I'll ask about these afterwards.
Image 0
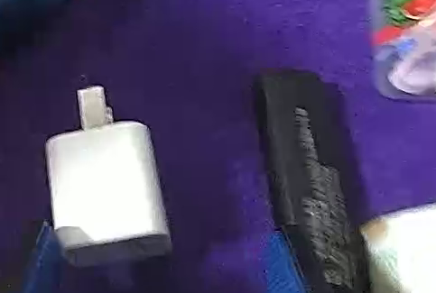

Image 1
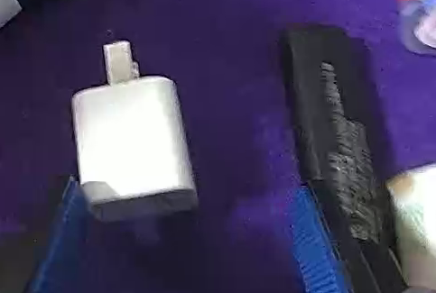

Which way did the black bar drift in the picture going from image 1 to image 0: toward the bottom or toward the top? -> toward the bottom
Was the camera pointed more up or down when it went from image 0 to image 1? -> down
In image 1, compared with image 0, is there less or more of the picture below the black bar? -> more
